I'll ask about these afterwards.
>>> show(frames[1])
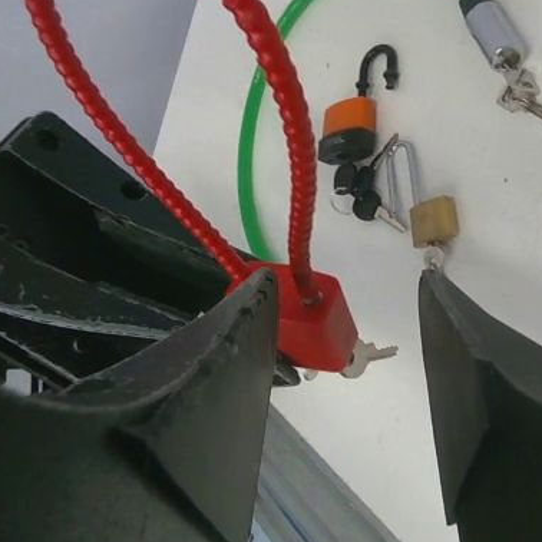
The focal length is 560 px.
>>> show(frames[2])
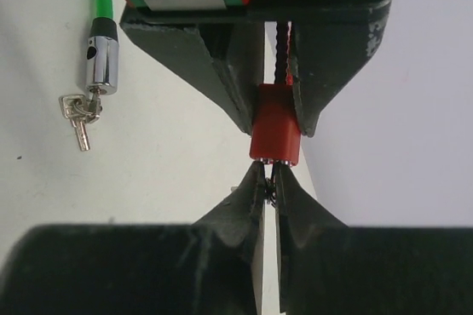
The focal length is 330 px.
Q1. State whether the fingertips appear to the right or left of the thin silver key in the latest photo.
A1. Right.

